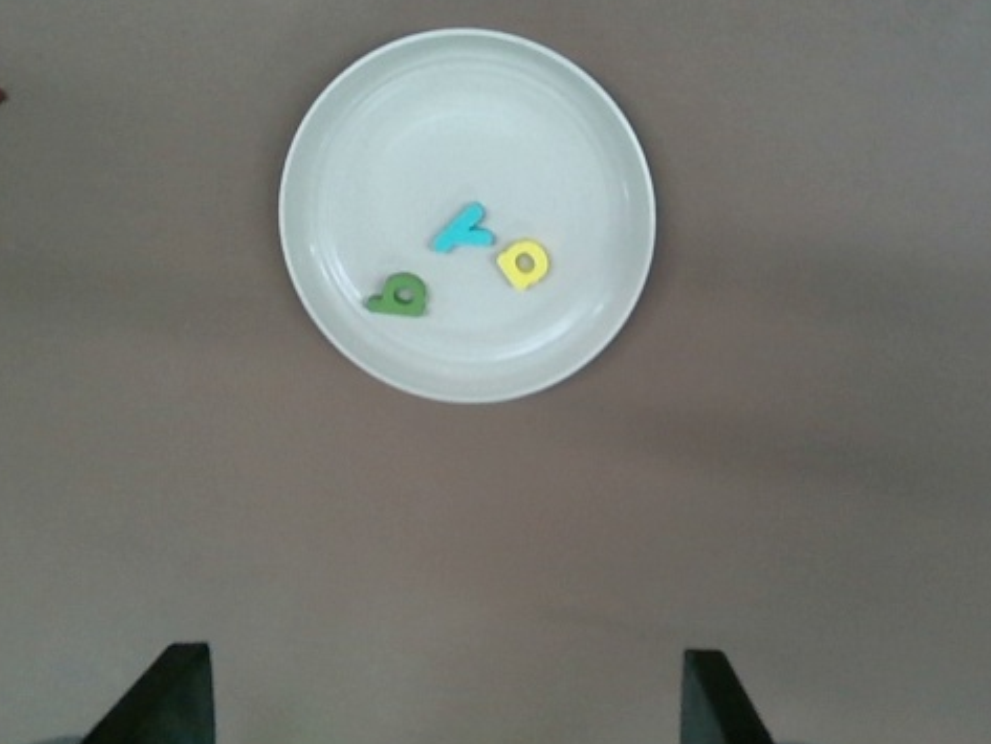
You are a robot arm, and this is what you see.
depth reading for the beige plate	41.6 centimetres
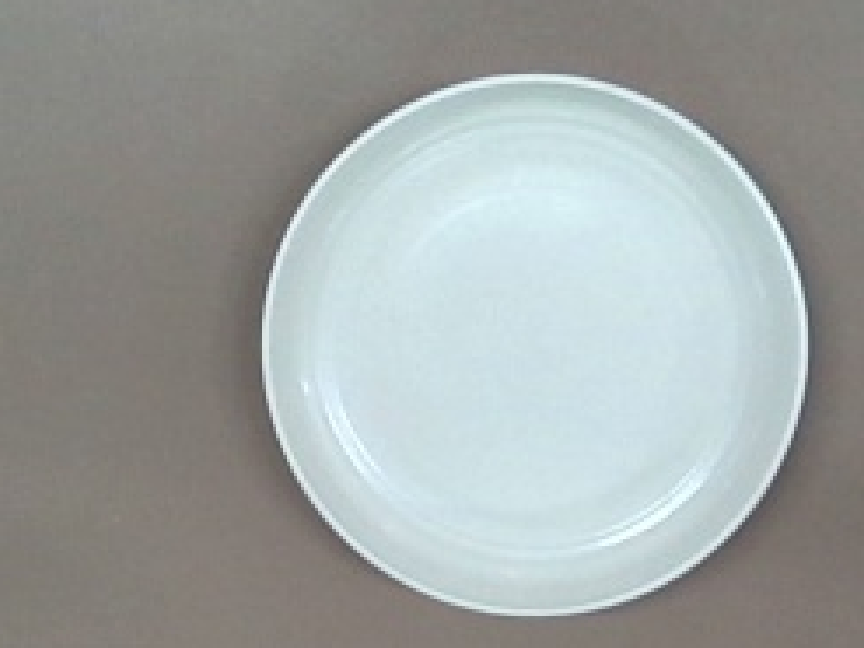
depth reading for the beige plate	51.3 centimetres
